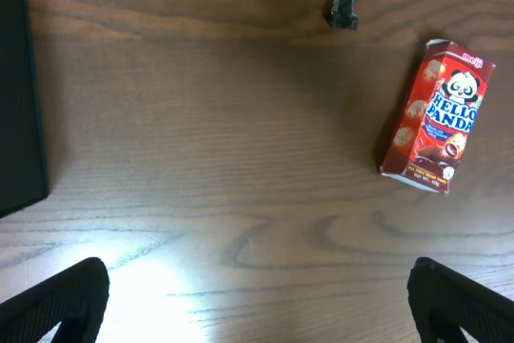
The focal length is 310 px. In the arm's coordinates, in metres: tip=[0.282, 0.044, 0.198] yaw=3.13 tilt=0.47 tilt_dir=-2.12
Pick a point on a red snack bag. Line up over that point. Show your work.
Red snack bag: pixel (424, 156)
Where the gripper would land: (203, 199)
Offset right in the image: about 0.215 m
Offset up in the image: about 0.042 m
Image right, in the arm's axes = (cos(yaw), sin(yaw)) = (cos(3.13), sin(3.13)) = (-1.000, 0.012)
Image up, in the arm's axes = (-sin(yaw), cos(yaw)) = (-0.012, -1.000)
Move = offset right * image right + offset up * image up = 0.215 * (-1.000, 0.012) + 0.042 * (-0.012, -1.000) = (-0.216, -0.039) m
Goal = tip + move = (0.282, 0.044) + (-0.216, -0.039) = (0.066, 0.005) m
Length of the move = sqrt((-0.216)^2 + (-0.039)^2) = 0.219 m
Already lined up (within 0.02 m)? 0.219 >= 0.02, so no
